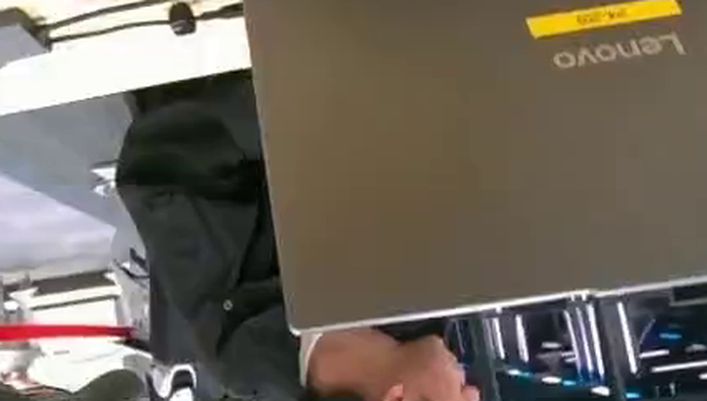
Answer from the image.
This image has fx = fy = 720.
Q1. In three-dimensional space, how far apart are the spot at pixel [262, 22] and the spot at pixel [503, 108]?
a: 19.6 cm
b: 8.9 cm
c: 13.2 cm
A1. c

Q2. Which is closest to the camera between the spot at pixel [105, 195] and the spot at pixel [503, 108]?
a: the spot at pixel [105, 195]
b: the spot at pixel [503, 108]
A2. b

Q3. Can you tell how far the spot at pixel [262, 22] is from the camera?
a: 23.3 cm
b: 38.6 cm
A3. b

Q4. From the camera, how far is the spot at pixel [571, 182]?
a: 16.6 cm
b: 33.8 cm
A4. b

